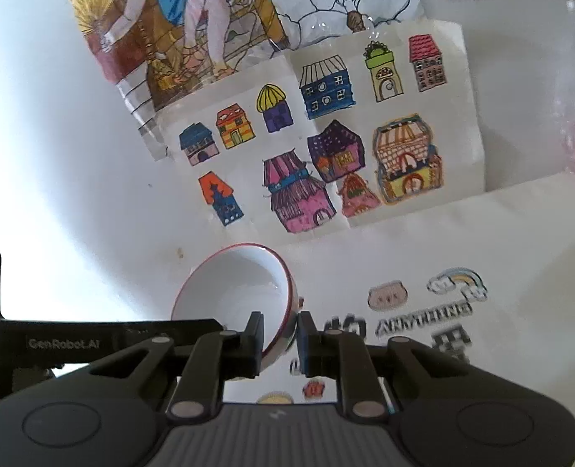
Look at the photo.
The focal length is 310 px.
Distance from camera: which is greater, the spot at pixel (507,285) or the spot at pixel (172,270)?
spot at pixel (172,270)

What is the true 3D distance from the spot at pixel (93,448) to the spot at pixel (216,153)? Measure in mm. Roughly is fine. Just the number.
362

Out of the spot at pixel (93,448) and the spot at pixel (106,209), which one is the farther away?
spot at pixel (106,209)

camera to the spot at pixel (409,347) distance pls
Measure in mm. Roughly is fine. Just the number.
86

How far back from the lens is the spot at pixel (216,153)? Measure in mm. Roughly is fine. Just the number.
368

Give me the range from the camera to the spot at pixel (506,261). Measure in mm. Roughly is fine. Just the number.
243

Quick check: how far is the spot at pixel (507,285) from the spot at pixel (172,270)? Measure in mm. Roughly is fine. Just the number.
482

